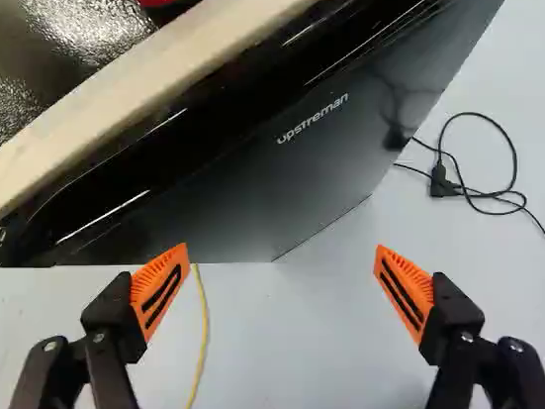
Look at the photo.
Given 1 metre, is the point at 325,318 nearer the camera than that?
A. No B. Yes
B
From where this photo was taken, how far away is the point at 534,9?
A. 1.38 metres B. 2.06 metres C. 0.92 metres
C
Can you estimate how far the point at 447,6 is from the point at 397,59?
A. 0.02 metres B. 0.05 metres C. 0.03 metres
B
